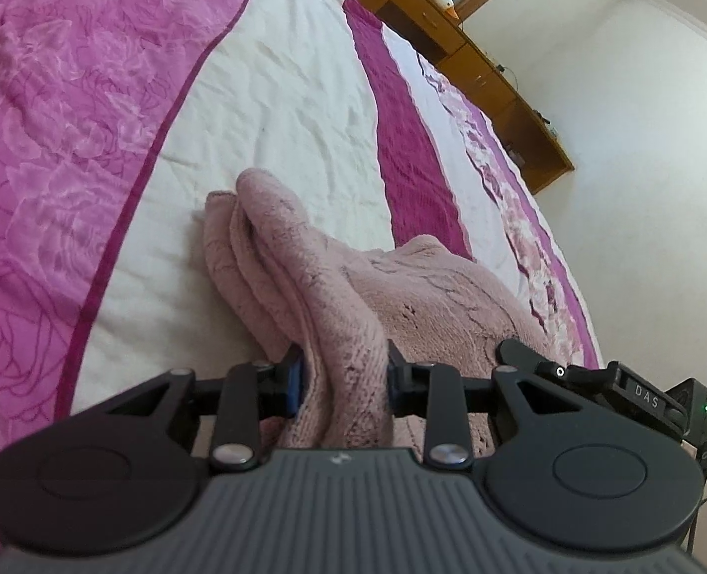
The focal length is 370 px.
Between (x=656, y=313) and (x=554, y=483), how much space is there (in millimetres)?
1981

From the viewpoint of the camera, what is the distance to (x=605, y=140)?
6.119 feet

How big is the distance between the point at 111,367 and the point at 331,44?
716 millimetres

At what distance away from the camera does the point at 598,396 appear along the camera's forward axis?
0.529 feet

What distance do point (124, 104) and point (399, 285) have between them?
0.884 feet

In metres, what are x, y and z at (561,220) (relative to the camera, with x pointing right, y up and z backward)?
(1.304, 0.391, -2.022)

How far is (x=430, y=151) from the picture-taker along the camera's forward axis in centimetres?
68.1

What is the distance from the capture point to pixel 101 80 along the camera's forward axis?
0.225 metres

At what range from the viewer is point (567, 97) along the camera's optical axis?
218.8cm

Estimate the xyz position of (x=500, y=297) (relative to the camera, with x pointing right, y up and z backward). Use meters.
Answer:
(0.088, -0.007, -0.209)

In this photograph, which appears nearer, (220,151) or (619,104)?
(220,151)

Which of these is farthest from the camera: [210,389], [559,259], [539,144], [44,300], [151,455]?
[539,144]

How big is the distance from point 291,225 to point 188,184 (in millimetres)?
147

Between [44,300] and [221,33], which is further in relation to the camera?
[221,33]

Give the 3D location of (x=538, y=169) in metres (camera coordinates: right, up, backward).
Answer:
(1.296, 0.795, -2.254)

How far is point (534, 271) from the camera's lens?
74.4cm

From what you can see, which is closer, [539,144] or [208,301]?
[208,301]

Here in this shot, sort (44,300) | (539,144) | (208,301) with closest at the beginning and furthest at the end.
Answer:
1. (44,300)
2. (208,301)
3. (539,144)

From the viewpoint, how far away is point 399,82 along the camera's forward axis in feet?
2.682

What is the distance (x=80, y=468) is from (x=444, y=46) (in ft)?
8.909

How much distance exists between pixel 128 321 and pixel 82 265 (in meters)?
0.040

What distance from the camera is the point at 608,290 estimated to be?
164.2cm

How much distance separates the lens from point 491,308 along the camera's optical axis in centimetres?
20.1
